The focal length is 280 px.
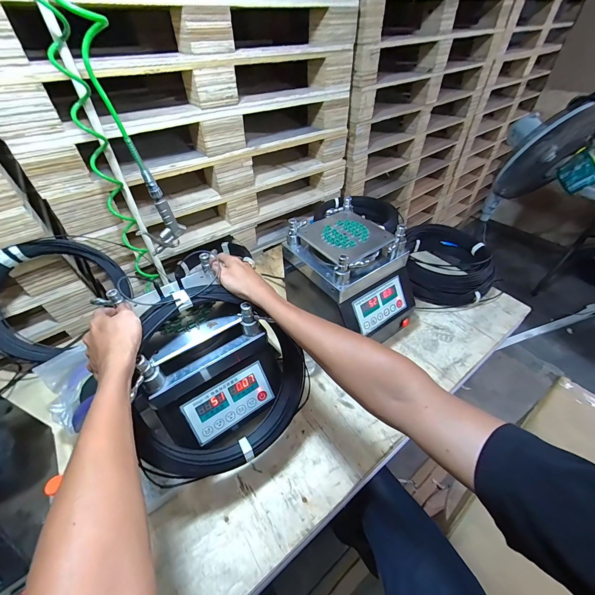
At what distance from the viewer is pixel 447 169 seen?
1.666 meters

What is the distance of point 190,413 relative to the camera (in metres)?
0.482

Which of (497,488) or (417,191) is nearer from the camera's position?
(497,488)

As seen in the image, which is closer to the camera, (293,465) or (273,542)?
(273,542)

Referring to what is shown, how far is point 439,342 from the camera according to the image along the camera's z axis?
0.759 m

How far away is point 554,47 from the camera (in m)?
1.576

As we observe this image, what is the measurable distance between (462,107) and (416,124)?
1.308 ft

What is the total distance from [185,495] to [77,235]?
2.271 ft

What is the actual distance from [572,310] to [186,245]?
2.463m

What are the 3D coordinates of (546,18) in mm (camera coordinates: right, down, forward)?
(1238, -1387, 1411)

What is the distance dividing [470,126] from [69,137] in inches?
72.13

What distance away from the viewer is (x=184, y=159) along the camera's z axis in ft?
2.731

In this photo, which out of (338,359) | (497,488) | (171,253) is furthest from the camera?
(171,253)

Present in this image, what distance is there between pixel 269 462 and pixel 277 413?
0.132 meters

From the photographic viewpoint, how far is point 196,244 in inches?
38.55

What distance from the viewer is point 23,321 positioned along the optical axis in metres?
0.868

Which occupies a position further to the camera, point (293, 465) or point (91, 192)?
point (91, 192)

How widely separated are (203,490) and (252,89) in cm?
116.4

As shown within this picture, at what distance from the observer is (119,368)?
1.134ft

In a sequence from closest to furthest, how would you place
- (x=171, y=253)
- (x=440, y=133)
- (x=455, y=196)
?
(x=171, y=253)
(x=440, y=133)
(x=455, y=196)

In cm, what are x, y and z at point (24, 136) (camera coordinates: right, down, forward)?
(-58.0, -34.1, 60.4)

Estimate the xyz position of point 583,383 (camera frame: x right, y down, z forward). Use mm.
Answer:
(1499, 448, 1489)

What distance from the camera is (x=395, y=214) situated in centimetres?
105.6
